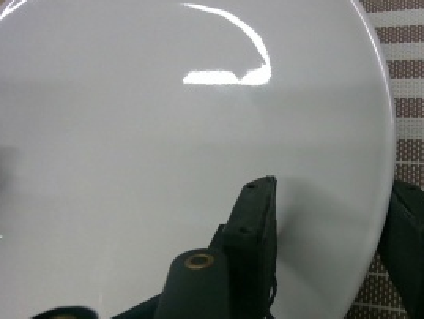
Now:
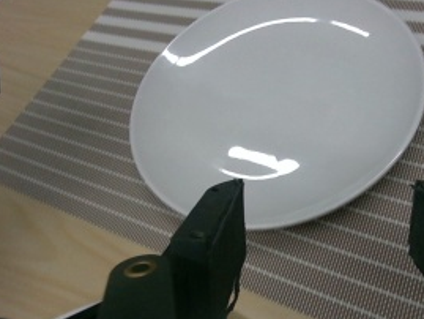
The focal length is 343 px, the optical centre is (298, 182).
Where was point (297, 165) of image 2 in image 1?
hidden
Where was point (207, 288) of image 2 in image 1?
on the gripper
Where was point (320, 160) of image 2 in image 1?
hidden
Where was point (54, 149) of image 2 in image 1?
out of view
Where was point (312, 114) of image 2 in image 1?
hidden
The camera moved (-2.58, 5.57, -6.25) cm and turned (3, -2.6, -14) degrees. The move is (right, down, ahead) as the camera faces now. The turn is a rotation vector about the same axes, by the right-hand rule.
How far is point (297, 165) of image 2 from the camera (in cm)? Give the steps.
Same point in image 1: hidden, so can't triangulate
Depth by eye ≈ 21.3 cm
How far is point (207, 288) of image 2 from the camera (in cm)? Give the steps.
Same point in image 1: it moves with the camera, so can't triangulate
Depth by eye ≈ 7.0 cm
